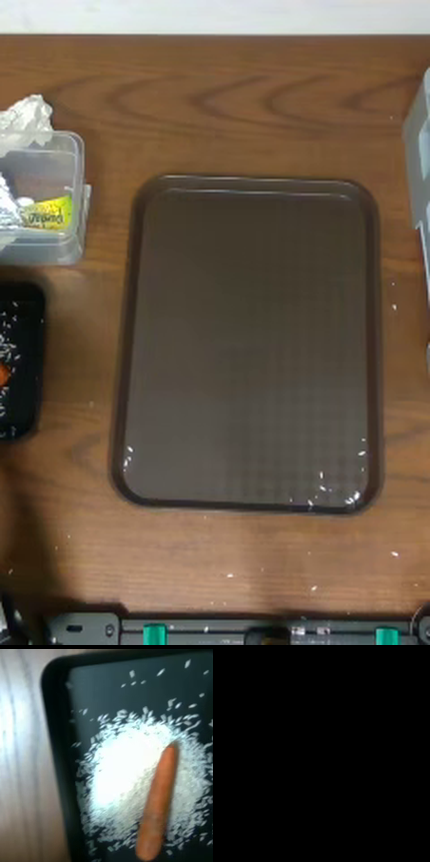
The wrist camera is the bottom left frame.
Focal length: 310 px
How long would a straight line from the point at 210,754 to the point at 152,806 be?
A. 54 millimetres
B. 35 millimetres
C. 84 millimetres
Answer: C
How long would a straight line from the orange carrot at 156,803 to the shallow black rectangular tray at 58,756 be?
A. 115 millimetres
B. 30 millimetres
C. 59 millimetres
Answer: A
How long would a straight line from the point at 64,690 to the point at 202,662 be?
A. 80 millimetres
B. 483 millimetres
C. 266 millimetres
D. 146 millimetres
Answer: D
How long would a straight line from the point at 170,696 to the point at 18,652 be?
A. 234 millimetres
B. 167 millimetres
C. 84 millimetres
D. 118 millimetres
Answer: B
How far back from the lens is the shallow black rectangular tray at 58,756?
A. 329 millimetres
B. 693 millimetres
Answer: A
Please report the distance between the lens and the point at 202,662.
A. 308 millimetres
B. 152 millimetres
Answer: A
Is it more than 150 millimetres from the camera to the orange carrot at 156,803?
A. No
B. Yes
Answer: B
